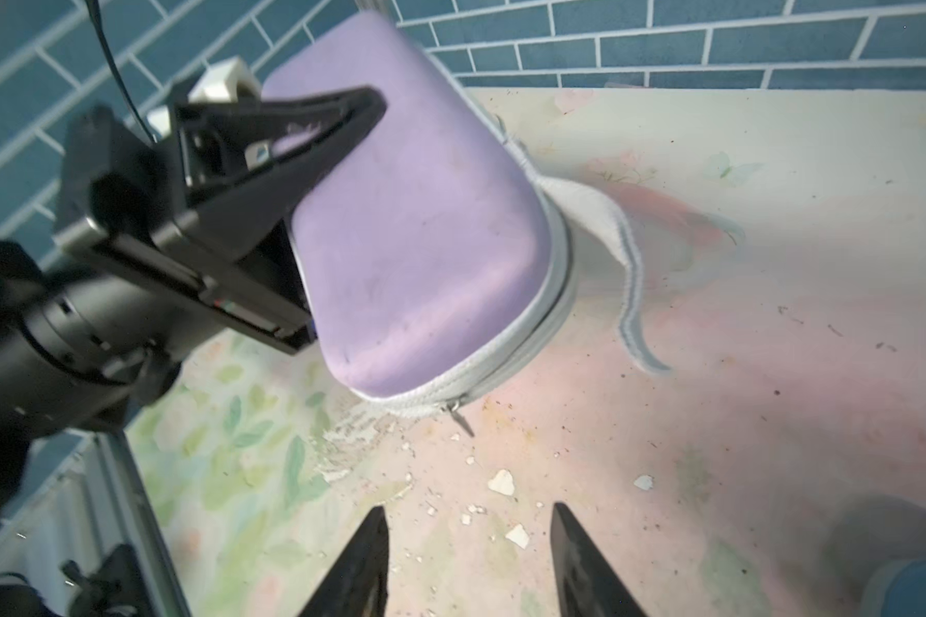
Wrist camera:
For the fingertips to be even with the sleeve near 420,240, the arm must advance 4 cm.
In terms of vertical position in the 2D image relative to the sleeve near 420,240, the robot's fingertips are further down.
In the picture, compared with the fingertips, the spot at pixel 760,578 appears lower.
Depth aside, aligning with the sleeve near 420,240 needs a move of 1 cm left and 6 cm up.
